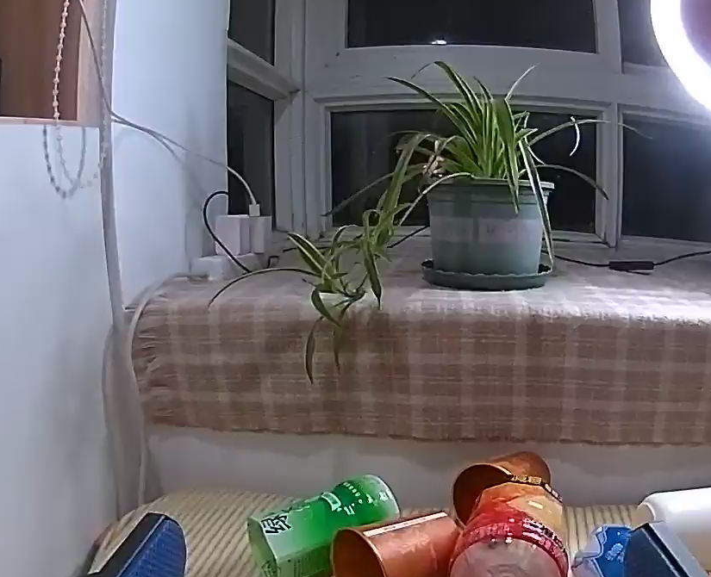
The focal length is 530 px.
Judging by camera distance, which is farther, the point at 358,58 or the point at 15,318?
the point at 358,58

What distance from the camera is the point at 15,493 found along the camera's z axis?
365 mm

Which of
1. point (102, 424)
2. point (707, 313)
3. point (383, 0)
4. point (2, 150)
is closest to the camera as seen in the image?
point (2, 150)

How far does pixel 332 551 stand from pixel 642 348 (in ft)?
1.08

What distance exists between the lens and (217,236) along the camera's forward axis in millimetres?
720

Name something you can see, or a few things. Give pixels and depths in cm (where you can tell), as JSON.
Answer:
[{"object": "potted plant", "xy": [489, 225], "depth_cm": 54.6}, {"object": "red cup", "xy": [510, 569], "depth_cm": 30.3}, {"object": "blue cup", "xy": [605, 569], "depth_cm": 29.7}, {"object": "green cup", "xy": [322, 532], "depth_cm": 37.1}, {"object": "white cup", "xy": [704, 522], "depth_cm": 31.3}, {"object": "window ledge", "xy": [527, 362]}]

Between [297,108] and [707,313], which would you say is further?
[297,108]

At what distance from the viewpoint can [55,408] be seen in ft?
1.43

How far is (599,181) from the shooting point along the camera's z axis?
113.5 cm

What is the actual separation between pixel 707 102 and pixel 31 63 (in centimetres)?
75.0

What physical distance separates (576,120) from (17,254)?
3.705ft

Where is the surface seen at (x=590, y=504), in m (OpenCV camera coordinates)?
(0.241, 0.216, 0.473)

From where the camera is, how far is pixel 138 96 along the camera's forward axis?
21.90 inches

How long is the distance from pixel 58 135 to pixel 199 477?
0.39 m

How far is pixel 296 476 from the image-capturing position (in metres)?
0.53

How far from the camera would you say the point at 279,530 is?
36.3 cm

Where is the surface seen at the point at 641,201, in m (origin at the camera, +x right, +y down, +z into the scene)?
(0.670, -0.231, 1.126)

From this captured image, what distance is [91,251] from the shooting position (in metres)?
0.50
